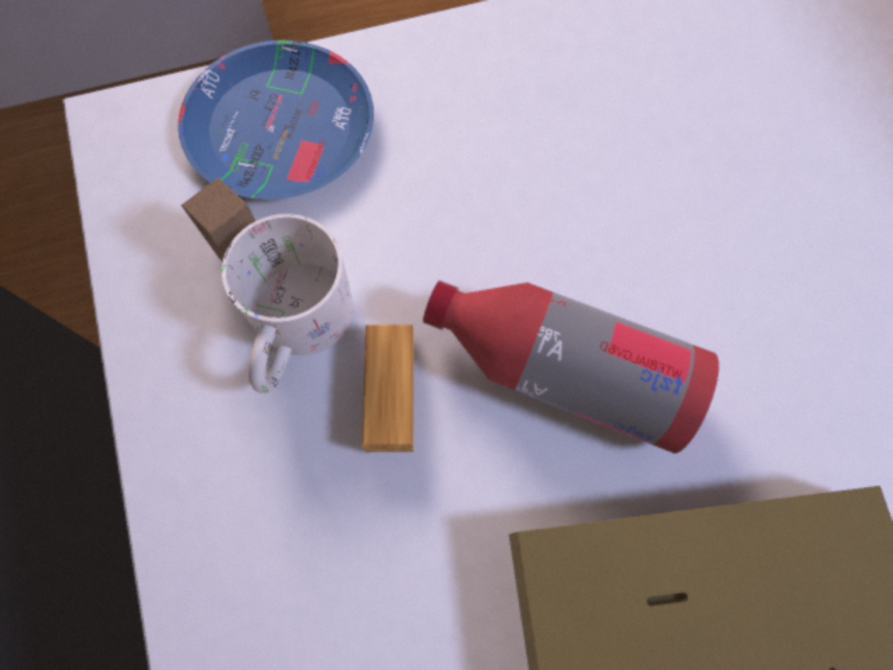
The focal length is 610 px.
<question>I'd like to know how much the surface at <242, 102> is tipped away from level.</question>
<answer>0°</answer>
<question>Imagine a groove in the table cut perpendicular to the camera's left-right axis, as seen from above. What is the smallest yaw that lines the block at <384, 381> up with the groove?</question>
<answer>5°</answer>
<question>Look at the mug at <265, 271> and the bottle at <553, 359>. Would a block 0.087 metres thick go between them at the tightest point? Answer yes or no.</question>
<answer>no</answer>
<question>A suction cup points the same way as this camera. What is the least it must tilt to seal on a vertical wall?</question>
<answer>70°</answer>
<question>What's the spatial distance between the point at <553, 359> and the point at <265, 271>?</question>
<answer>0.205 metres</answer>
